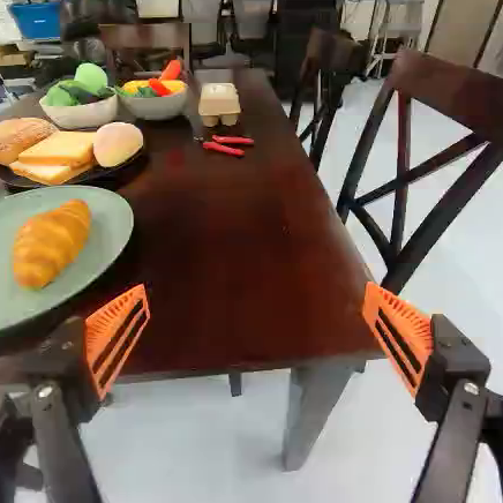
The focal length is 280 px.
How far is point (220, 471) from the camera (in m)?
0.71
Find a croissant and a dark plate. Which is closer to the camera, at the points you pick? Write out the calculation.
Croissant: at (51, 238), depth ~ 29.8 cm
Dark plate: at (91, 177), depth ~ 44.3 cm
Comparison: 29.8 < 44.3
Closer: croissant
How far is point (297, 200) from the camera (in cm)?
41.8
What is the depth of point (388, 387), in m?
0.87
